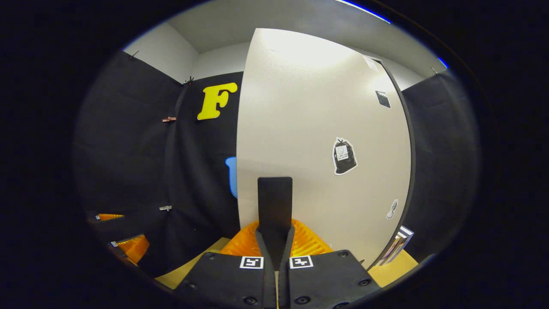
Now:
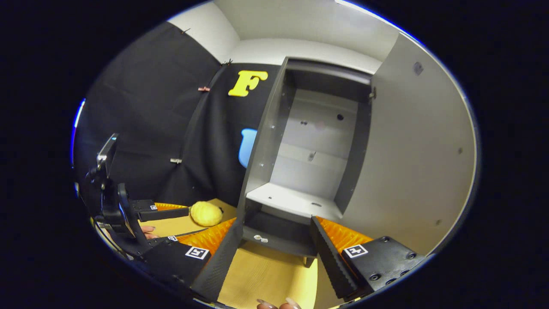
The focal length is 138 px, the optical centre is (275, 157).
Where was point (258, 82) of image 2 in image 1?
[229, 96]
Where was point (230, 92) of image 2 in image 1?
[199, 117]
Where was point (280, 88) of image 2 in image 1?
hidden
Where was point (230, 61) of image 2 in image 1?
[190, 79]
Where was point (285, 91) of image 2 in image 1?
hidden
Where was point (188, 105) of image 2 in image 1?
[157, 142]
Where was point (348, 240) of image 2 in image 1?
on the gripper
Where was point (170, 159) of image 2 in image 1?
[160, 208]
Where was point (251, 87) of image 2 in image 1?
[222, 104]
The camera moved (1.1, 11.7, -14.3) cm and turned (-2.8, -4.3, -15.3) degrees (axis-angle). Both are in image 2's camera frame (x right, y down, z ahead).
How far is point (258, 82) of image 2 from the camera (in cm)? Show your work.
Match in image 1: (229, 96)
Lens distortion: too large to triangulate
Estimated depth: about 88.9 cm
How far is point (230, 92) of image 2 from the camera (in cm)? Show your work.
Match in image 1: (199, 117)
Lens distortion: too large to triangulate
Estimated depth: about 92.2 cm
